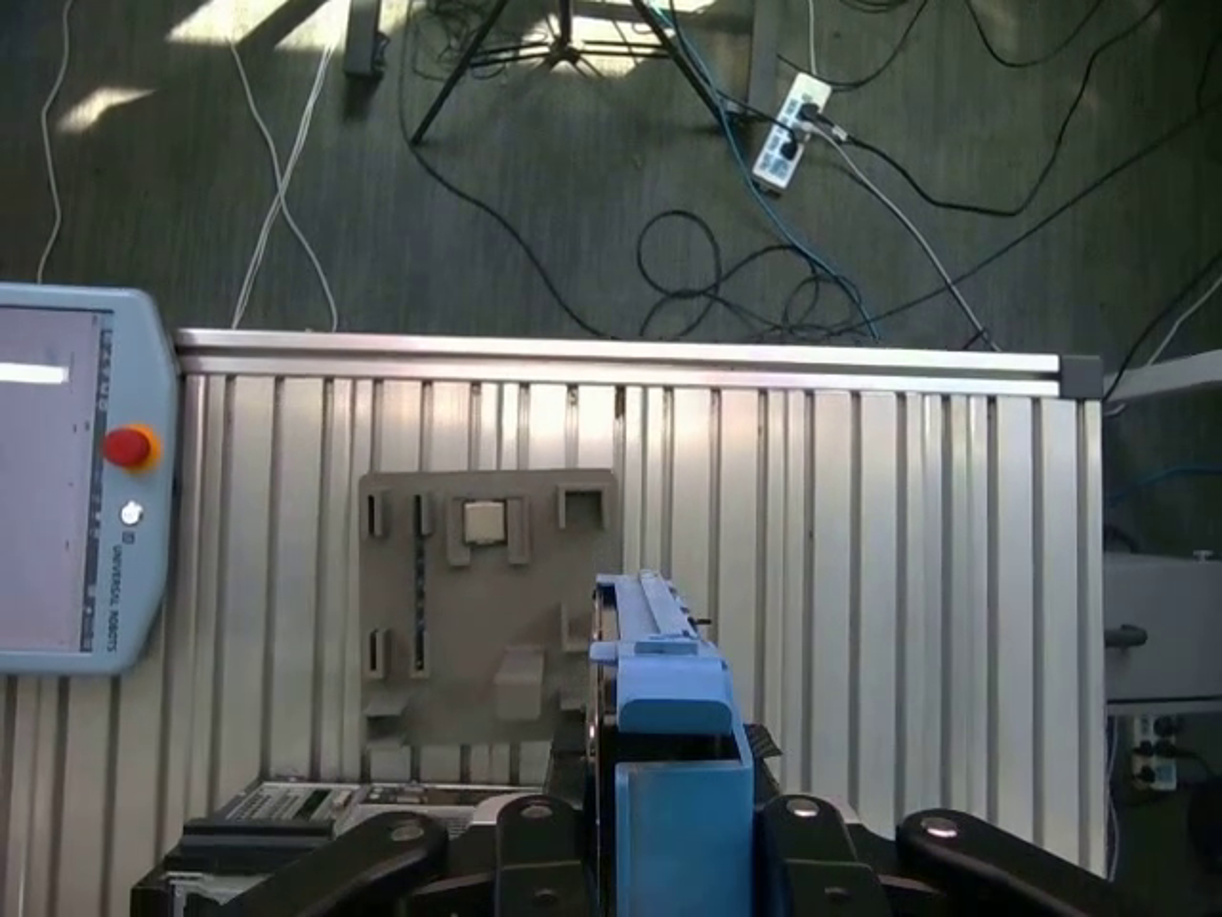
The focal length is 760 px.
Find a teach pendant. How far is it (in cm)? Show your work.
Pixel: (65, 495)
Edge pixels: (89, 287), (89, 673)
Size in the image = 673 - 287 = 386 px
Actual size ≈ 29.5 cm
Distance from the camera = focal length * actual size / size in the image = 760 * 29.5 / 386 = 58.1 cm
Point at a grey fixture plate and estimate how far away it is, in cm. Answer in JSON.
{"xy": [487, 583], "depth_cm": 60.7}
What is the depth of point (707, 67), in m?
1.503
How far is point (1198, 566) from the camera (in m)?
1.134
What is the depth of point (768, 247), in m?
1.509
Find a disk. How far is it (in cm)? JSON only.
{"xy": [661, 698], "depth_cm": 12.6}
